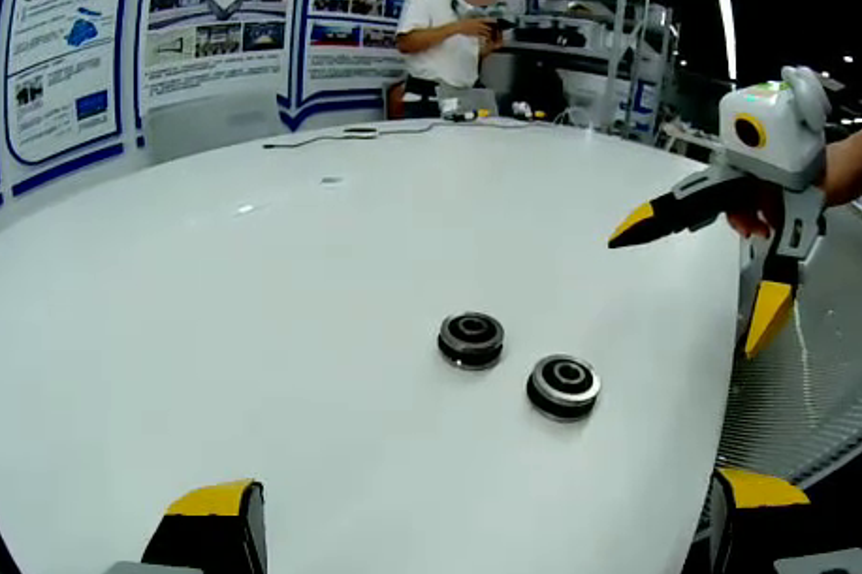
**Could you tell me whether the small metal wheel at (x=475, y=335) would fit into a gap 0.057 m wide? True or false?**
True

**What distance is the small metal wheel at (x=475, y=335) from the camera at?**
It's roughly 25.5 cm from the lens.

